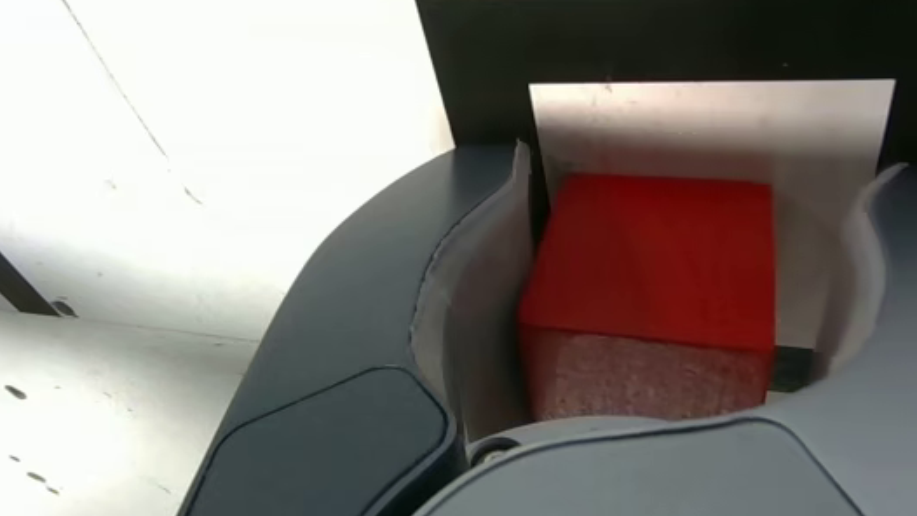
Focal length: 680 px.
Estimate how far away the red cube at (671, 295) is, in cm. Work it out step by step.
Physical size: about 4.0 cm
Edge pixels: (523, 297), (774, 294)
Apparent size = sqrt((774 - 523)^2 + (297 - 294)^2) = 251 px
Distance from the camera = focal length * physical size / apparent size = 680 * 4.0 / 251 = 10.8 cm
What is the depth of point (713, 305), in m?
0.107
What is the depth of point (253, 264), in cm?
18.8
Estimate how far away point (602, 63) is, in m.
0.120
